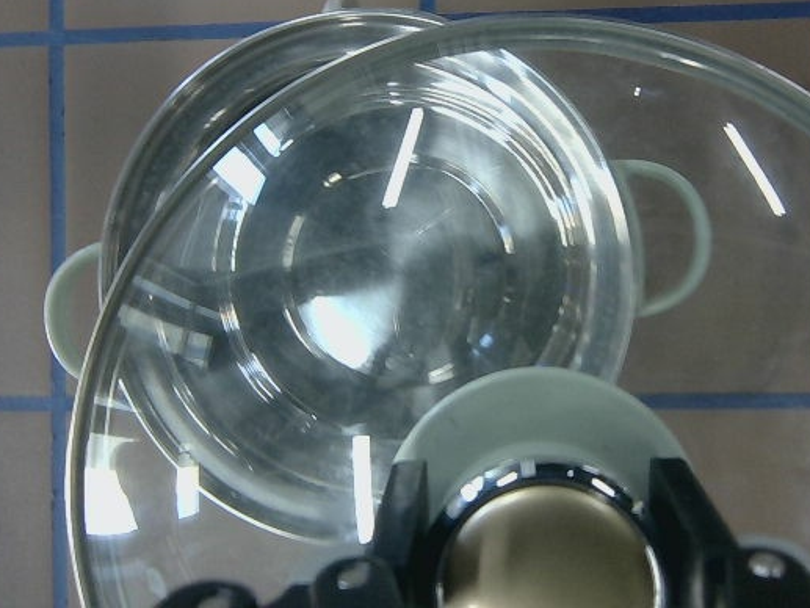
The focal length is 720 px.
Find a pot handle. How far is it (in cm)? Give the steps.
Pixel: (69, 353)
Edges: (59, 361), (76, 251)
Span in the image = √((76 - 59)² + (361 - 251)²) = 111 px
Actual span ≈ 5.3 cm
Depth = focal length · actual span / span in the image = 720 · 5.3 / 111 = 34.4 cm
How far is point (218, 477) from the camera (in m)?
0.25
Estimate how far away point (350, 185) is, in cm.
25.6
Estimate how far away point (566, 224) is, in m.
0.29
